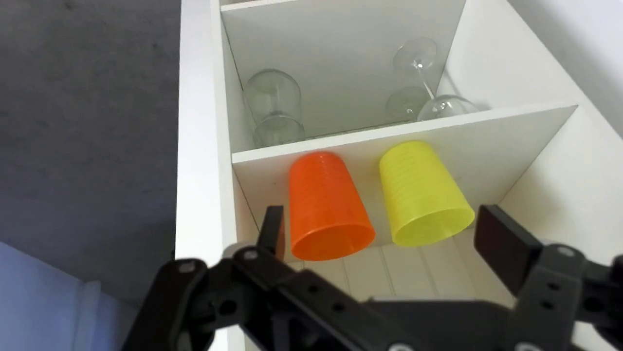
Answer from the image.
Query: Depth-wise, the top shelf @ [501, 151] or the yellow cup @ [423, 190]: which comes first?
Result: The nearer one is the yellow cup.
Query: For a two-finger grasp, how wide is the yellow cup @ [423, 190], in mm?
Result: It's about 68 mm across.
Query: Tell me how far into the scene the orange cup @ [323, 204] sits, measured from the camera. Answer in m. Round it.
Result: Close to 0.31 m.
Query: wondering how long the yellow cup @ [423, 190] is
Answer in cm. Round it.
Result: It comes to about 10 cm.
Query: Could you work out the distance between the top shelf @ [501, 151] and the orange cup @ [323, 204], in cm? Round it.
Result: approx 24 cm
